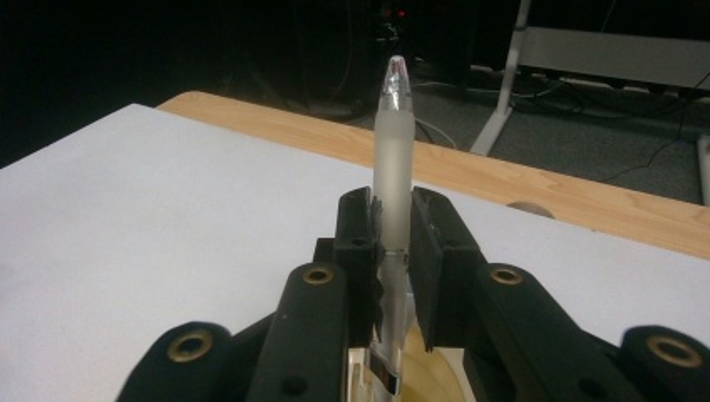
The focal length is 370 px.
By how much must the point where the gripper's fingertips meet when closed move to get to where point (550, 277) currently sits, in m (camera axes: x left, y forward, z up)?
(-0.136, 0.155, -0.050)

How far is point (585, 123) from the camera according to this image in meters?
1.595

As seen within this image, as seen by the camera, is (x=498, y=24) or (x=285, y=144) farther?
(x=498, y=24)

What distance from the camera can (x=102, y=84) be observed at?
0.695 meters

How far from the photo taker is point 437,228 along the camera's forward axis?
0.080 m

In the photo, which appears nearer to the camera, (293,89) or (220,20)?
(220,20)

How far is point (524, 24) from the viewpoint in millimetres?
1374

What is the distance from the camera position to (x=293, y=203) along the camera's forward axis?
345mm

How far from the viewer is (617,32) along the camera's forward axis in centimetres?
132.7

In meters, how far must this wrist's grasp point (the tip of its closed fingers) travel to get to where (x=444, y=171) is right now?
0.305

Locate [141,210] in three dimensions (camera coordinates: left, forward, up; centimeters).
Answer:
(20.7, 35.2, -0.9)

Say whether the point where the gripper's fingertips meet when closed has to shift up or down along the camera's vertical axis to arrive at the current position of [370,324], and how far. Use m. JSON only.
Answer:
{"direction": "down", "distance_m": 0.021}

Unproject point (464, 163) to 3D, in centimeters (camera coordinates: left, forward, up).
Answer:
(-12.4, 41.1, 4.2)

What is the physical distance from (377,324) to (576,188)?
359 millimetres

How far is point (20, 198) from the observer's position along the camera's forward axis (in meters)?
0.376

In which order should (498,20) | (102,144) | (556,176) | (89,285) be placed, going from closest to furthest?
(89,285) → (556,176) → (102,144) → (498,20)

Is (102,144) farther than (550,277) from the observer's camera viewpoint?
Yes

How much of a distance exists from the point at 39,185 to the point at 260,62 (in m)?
1.236

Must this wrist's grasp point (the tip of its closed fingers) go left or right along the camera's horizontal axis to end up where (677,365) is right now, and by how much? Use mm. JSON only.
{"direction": "right", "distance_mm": 37}

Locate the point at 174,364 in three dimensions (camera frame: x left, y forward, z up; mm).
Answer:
(27, 54, -24)

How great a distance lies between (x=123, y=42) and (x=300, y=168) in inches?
25.33

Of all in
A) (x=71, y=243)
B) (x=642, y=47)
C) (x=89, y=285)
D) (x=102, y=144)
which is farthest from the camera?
(x=642, y=47)

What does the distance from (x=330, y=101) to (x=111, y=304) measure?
1.488 meters

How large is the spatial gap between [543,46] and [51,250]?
63.52 inches

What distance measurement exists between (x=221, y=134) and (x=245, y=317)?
0.877ft

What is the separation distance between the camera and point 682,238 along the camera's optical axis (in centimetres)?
31.2

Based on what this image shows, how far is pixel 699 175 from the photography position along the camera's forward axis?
1.302 metres
